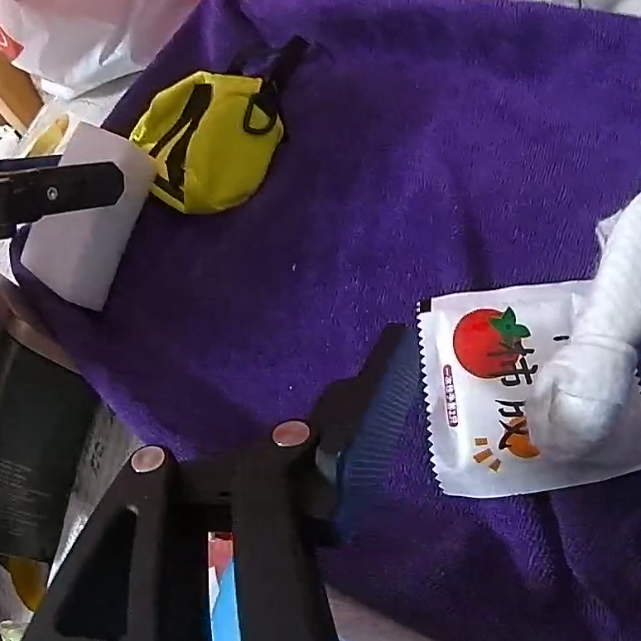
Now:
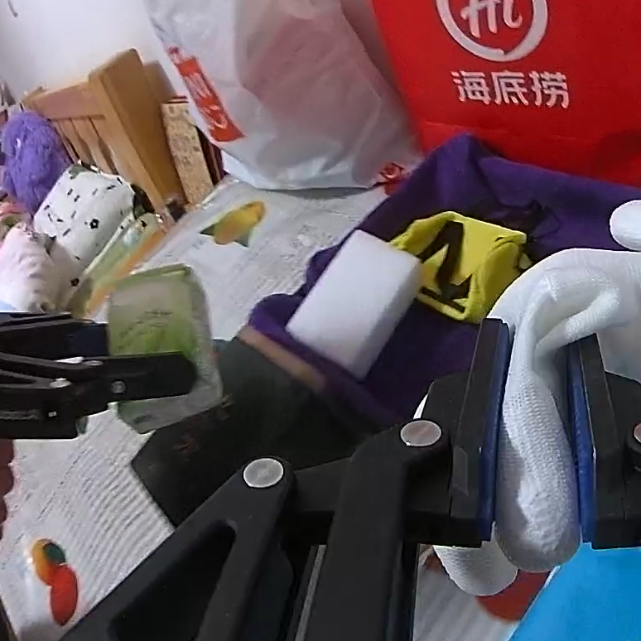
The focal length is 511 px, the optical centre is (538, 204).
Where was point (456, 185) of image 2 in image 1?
[218, 39]
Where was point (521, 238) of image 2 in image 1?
[253, 88]
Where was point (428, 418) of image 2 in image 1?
on the gripper
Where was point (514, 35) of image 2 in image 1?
out of view
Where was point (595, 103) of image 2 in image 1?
out of view
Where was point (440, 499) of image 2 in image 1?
on the gripper
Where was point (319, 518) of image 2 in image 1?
on the gripper
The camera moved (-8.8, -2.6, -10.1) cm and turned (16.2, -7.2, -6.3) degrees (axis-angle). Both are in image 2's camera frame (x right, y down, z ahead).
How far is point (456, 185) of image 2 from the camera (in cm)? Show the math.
Same point in image 1: (218, 39)
Lens distortion: too large to triangulate
Estimated depth ≈ 39.5 cm
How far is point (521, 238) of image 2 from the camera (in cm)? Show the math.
Same point in image 1: (253, 88)
Lens distortion: too large to triangulate
Estimated depth ≈ 32.4 cm
